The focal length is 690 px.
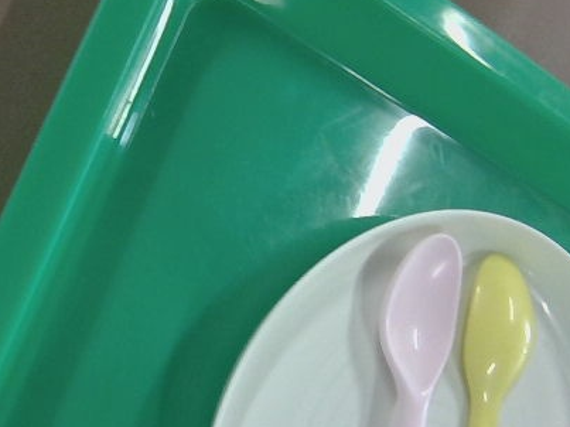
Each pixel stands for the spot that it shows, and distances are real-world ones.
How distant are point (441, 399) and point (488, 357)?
22 millimetres

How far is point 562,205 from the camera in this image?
267 millimetres

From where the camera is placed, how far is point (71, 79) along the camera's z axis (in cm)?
17.6

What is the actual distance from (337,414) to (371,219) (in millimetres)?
67

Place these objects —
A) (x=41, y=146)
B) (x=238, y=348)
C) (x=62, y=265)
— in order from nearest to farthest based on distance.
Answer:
1. (x=41, y=146)
2. (x=62, y=265)
3. (x=238, y=348)

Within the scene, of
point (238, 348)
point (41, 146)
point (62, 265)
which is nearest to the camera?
point (41, 146)

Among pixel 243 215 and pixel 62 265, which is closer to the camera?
pixel 62 265

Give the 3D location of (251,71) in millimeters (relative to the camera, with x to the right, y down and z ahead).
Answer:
(-11, -45, 222)

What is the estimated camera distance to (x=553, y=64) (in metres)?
0.27

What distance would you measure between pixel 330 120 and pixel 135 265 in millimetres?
80

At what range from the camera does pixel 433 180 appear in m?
0.25

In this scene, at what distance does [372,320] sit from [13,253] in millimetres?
115

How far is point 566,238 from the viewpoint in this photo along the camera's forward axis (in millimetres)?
269

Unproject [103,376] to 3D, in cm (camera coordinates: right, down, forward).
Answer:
(-5.3, 4.8, 20.1)

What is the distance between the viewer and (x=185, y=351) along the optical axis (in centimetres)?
21.1

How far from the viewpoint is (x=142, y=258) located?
20.7 cm

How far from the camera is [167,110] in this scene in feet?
0.69

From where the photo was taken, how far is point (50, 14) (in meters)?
0.21

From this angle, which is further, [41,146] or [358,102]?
[358,102]

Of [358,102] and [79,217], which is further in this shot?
[358,102]

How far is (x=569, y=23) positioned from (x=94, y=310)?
21.2cm

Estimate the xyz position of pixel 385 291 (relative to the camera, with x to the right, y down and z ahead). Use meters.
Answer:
(0.034, 0.026, 0.230)

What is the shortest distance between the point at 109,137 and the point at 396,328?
109mm
